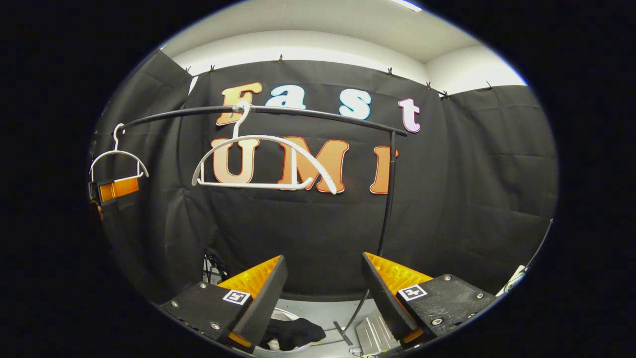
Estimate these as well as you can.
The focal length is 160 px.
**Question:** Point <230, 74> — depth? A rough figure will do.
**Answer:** 80 cm

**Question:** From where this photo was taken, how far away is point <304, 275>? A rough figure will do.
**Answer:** 99 cm

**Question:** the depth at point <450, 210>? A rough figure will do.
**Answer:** 103 cm

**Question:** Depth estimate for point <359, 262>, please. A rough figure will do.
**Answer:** 100 cm

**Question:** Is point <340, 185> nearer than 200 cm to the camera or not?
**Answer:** Yes

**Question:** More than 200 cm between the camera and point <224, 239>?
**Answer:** No

